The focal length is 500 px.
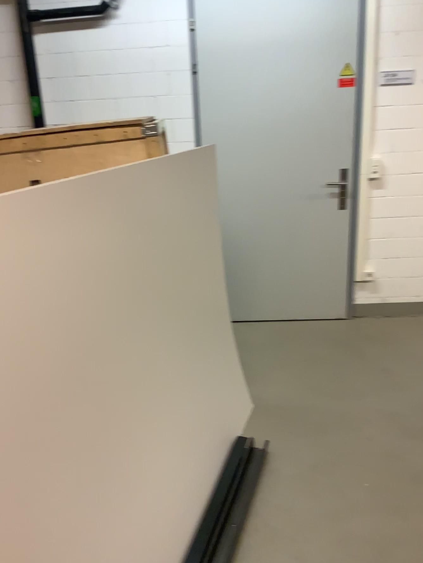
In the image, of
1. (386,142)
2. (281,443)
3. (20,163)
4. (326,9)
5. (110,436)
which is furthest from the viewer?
(386,142)

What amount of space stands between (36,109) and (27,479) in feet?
9.19

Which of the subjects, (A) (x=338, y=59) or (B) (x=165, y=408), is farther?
(A) (x=338, y=59)

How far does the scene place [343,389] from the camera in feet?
9.31

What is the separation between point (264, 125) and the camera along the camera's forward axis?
3.33 m

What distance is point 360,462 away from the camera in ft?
7.42

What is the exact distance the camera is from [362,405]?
8.78 ft

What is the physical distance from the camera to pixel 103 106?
334 cm

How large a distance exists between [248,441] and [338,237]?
5.66 ft

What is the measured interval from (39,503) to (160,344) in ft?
2.45

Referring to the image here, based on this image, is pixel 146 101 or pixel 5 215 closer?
pixel 5 215

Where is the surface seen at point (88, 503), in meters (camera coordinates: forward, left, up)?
(1.43, 0.34, -0.62)

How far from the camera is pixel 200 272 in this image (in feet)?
7.41

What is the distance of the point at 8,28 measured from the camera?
3.22 meters

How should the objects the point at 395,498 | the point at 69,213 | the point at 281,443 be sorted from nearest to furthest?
the point at 69,213 < the point at 395,498 < the point at 281,443

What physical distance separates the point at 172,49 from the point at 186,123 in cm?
46

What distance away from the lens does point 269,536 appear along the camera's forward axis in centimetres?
190

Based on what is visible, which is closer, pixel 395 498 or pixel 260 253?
pixel 395 498

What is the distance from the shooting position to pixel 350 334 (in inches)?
138

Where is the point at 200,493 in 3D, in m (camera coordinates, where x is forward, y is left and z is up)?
(2.02, 0.04, -0.84)

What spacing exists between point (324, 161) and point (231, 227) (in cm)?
77

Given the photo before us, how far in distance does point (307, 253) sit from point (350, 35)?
1440mm

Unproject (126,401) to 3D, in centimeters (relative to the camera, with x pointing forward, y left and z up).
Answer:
(167, 28, -39)
